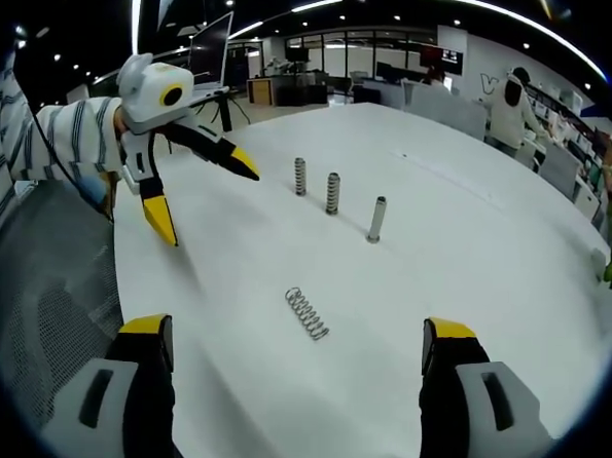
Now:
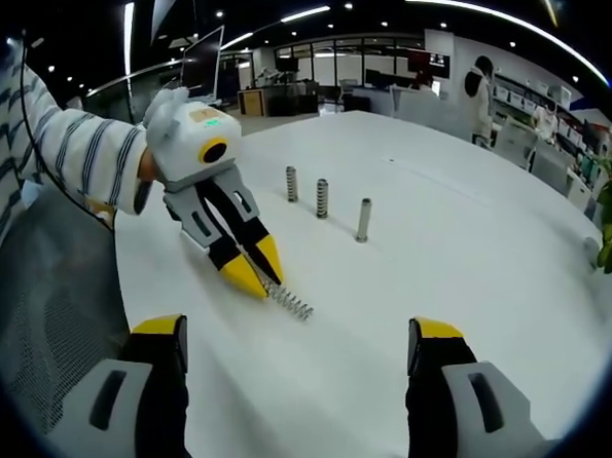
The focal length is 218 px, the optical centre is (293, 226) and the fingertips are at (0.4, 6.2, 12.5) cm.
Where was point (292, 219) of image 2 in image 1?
[300, 214]
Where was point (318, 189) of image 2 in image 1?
[329, 183]
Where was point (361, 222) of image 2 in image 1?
[374, 221]
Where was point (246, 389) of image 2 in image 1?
[238, 389]
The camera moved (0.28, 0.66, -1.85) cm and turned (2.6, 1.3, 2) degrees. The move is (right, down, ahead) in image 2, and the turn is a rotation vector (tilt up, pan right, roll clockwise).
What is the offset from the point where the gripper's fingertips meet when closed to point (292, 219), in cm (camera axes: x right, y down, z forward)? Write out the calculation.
In image 1: (300, 214)
Lens distortion: small
Without the rotation = (300, 214) rotated by (-2.6, -1.3, -2) degrees = (295, 224)
Disparity in y = 224 - 219 = 5 px, too small to triangulate
Estimated depth: about 31.5 cm
Right of the camera = (x - centre x) * depth / focal length = (292 - 293) * 31.5 / 218 = -0.1 cm
Down from the camera = (y - centre y) * depth / focal length = (219 - 226) * 31.5 / 218 = -1.0 cm
From the fingertips = (right, down, depth) - fingertips = (-0.1, -1.0, 31.5) - (0.4, 6.2, 12.5) = (-0.5, -7.2, 19.0) cm
Is that point where the fingertips would close? no
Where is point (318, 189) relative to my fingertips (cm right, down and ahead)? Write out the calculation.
In image 1: (329, 183)
Lens distortion: small
Without the rotation = (329, 183) rotated by (-2.6, -1.3, -2) degrees = (322, 192)
Disparity in x = 322 - 318 = 4 px, too small to triangulate
Estimated depth: about 28.4 cm
Right of the camera = (x - centre x) * depth / focal length = (318 - 293) * 28.4 / 218 = 3.3 cm
Down from the camera = (y - centre y) * depth / focal length = (189 - 226) * 28.4 / 218 = -4.8 cm
From the fingertips = (right, down, depth) - fingertips = (3.3, -4.8, 28.4) - (0.4, 6.2, 12.5) = (2.9, -11.0, 15.9) cm
Is that point where the fingertips would close? no
